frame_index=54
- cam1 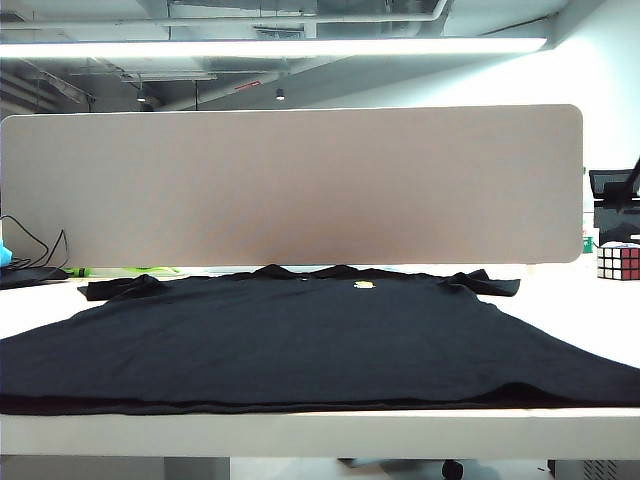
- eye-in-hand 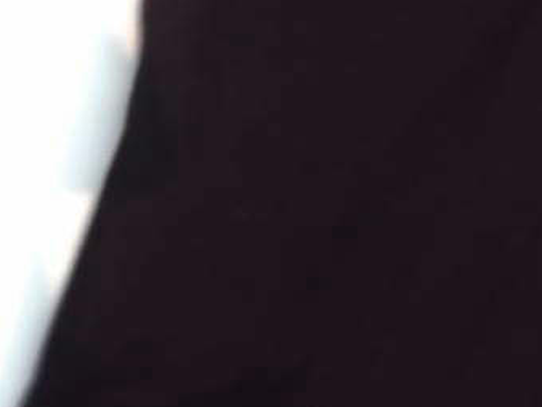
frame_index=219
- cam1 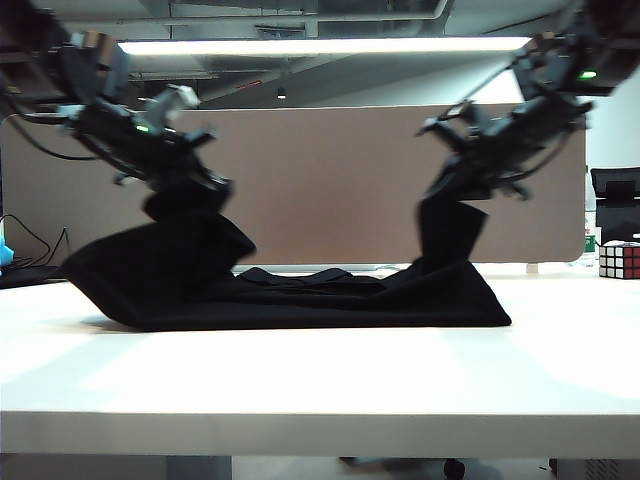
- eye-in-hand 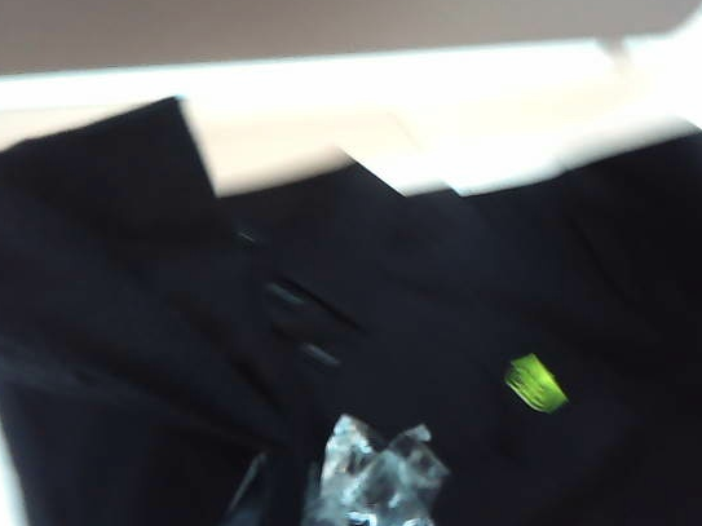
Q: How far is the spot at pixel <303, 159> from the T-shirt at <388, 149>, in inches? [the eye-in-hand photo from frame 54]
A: 0.8
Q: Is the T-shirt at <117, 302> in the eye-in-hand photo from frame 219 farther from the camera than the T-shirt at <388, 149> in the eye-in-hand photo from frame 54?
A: yep
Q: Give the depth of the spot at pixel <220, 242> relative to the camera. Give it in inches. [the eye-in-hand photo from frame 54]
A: 5.2
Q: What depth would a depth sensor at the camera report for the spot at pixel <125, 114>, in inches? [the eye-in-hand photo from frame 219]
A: 15.4
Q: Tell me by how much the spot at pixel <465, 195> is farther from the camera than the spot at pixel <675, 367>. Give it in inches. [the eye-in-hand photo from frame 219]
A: 2.5
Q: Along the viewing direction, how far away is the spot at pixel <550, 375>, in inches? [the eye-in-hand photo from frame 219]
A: 13.5
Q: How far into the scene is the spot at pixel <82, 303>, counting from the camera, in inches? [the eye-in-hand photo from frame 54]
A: 4.6
